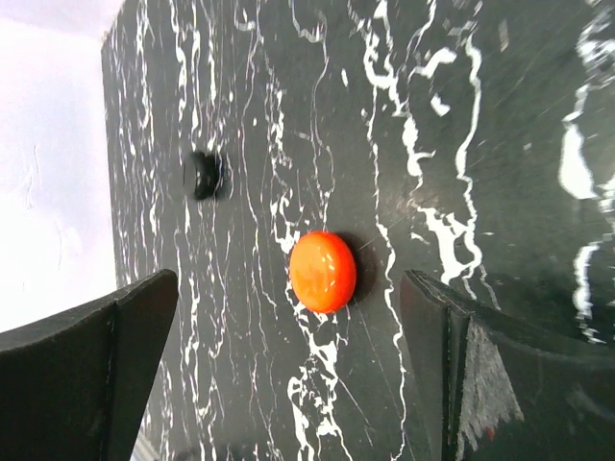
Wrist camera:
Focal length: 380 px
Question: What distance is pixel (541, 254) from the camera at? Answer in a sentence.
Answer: Measured from the camera, pixel (541, 254) is 5.7 inches away.

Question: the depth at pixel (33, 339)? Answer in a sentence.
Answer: Looking through the camera, pixel (33, 339) is about 3.0 inches away.

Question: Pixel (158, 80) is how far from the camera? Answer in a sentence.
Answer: From the lens, pixel (158, 80) is about 18.9 inches away.

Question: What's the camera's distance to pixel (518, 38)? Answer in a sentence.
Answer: Pixel (518, 38) is at a depth of 5.8 inches.

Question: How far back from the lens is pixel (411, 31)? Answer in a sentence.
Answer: From the lens, pixel (411, 31) is about 7.3 inches away.

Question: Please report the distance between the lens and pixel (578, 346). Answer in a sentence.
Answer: The estimated depth of pixel (578, 346) from the camera is 2.8 inches.

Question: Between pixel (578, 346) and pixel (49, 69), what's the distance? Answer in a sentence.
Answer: The actual distance between pixel (578, 346) and pixel (49, 69) is close to 34.5 inches.

